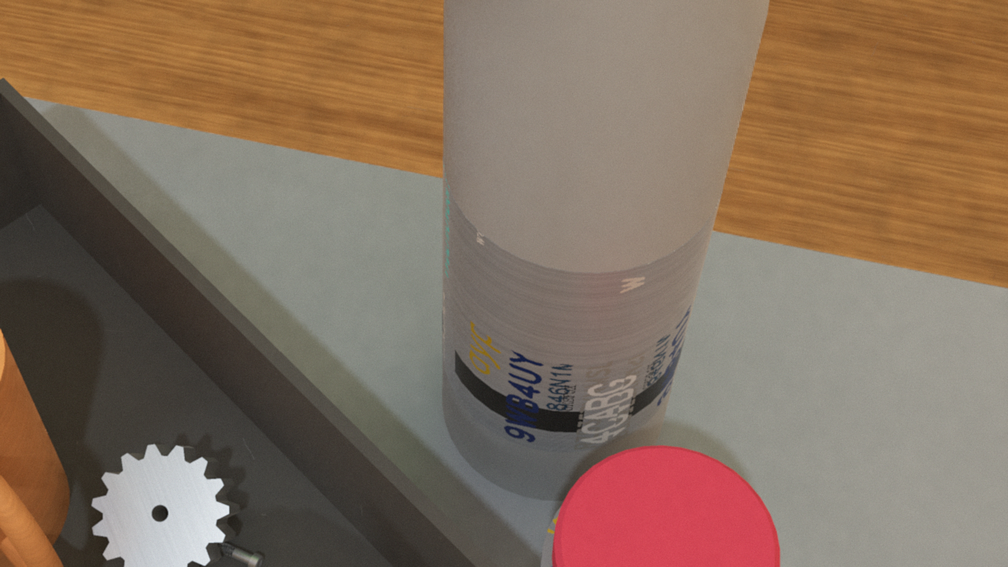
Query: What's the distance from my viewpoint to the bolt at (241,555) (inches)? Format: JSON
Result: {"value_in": 21.8}
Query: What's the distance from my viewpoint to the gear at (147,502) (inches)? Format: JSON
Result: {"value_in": 21.1}
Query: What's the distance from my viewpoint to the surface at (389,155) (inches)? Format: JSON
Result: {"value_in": 68.9}
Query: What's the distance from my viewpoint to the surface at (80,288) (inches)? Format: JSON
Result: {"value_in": 24.5}
